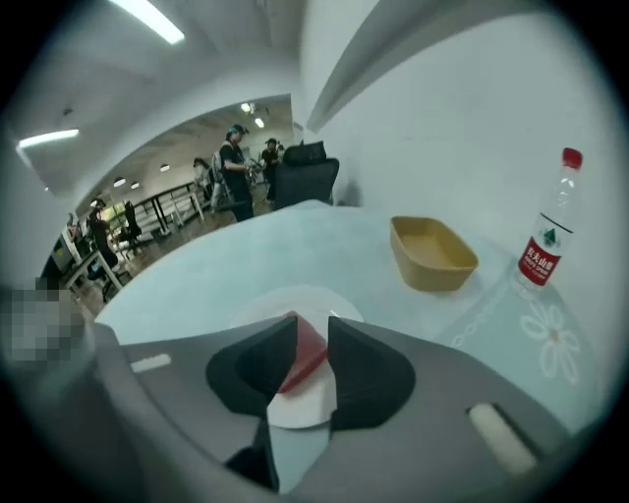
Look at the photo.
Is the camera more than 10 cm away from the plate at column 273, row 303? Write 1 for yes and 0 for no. 1
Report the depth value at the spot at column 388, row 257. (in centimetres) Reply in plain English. The camera sees the spot at column 388, row 257 at a depth of 25.0 cm.
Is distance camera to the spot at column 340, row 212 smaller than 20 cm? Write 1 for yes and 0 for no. 0
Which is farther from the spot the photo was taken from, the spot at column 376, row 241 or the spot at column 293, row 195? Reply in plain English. From the camera's viewpoint, the farther of the spot at column 376, row 241 and the spot at column 293, row 195 is the spot at column 293, row 195.
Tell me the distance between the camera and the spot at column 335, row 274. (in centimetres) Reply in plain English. Relative to the camera, the spot at column 335, row 274 sits at a depth of 23.3 cm.
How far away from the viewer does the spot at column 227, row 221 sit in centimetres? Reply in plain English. In this image, the depth of the spot at column 227, row 221 is roughly 281.1 cm.
